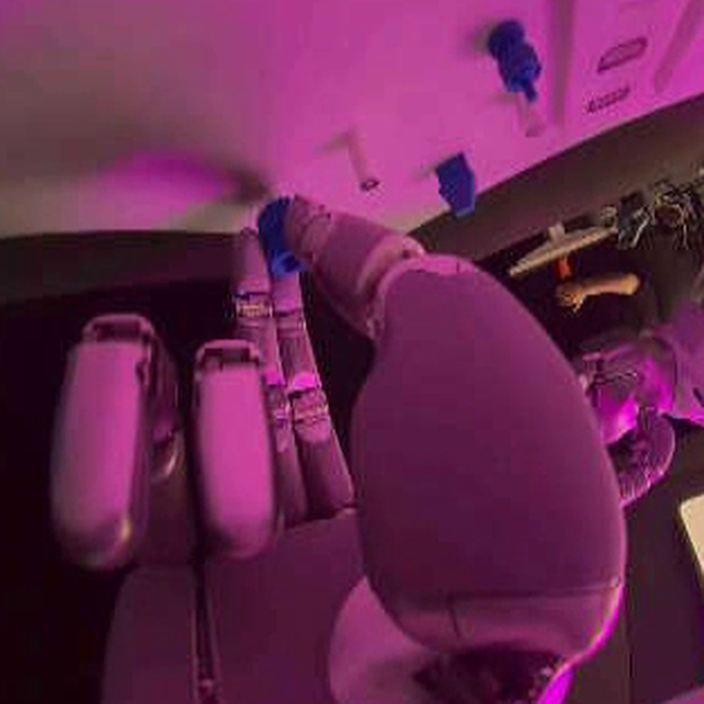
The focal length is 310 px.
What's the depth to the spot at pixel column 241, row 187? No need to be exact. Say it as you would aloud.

Eleven centimetres.

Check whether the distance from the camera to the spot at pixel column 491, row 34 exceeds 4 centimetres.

Yes.

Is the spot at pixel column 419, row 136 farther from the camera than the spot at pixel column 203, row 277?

No.

